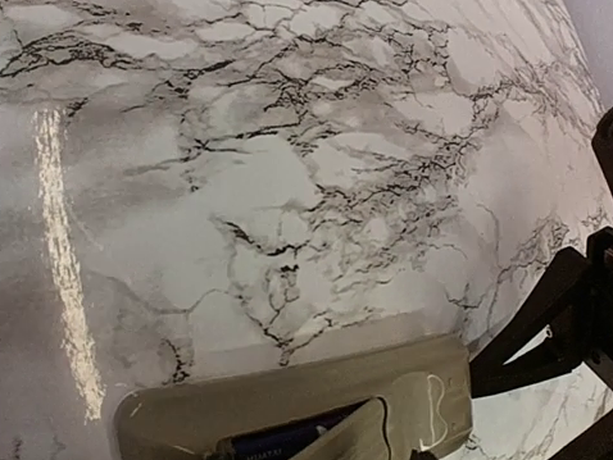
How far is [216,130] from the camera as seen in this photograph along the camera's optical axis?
0.450ft

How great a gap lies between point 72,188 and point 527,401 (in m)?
0.254

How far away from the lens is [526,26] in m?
0.348

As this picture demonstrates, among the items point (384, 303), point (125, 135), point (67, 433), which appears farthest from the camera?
point (384, 303)

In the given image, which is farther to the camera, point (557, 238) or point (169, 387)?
point (557, 238)

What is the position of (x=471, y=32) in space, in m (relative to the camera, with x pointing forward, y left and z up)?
(0.265, -0.113, 0.138)

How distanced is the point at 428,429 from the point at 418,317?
54 mm

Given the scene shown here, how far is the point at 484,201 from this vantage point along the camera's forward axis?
0.738 feet

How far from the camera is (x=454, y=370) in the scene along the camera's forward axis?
14.7 centimetres

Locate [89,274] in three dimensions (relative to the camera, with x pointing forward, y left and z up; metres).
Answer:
(0.106, 0.058, -0.012)

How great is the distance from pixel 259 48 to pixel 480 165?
0.465 ft

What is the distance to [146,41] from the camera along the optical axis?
0.128 meters

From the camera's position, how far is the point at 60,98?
0.357ft

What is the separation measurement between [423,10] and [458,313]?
17.6 centimetres

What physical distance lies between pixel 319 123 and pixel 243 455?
12.0 cm

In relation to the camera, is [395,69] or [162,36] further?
[395,69]

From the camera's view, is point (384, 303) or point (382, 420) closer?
point (382, 420)

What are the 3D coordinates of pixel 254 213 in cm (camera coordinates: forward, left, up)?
(14.0, 1.7, 0.5)

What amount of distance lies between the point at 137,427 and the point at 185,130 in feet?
0.292

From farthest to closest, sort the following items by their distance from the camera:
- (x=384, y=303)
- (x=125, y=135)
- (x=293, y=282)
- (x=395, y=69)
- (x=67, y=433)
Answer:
(x=395, y=69), (x=384, y=303), (x=293, y=282), (x=125, y=135), (x=67, y=433)

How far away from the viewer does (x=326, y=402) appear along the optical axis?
116mm

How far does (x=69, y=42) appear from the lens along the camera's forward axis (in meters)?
0.112

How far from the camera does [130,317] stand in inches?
4.34
